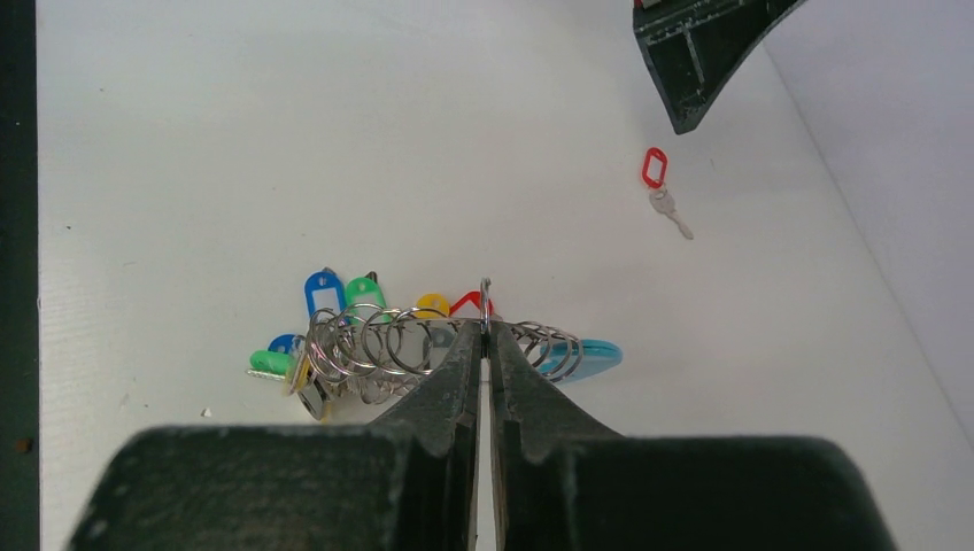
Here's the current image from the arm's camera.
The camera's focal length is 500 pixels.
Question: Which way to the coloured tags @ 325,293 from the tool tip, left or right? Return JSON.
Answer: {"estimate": "left"}

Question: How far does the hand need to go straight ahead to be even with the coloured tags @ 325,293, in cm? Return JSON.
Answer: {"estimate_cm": 10.4}

